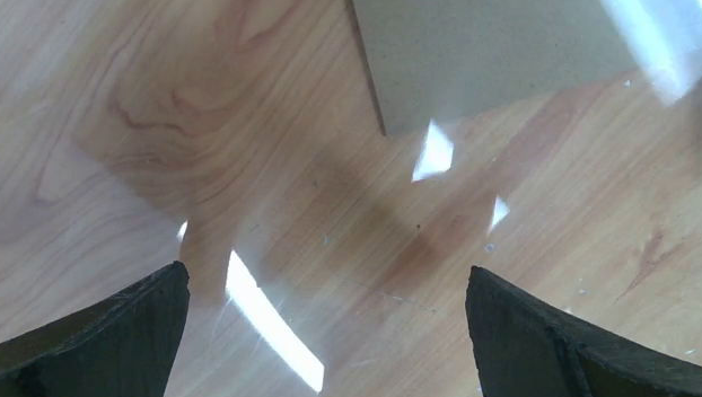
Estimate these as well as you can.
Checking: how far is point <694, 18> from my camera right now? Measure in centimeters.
15.9 cm, roughly.

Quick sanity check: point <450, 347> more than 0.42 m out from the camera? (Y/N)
N.

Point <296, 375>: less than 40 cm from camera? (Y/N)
Y.

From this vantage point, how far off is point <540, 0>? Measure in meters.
It's about 0.150 m away.

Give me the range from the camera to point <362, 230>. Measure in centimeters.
16.5 cm or so.

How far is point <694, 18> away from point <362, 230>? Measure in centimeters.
The distance is about 12.4 cm.

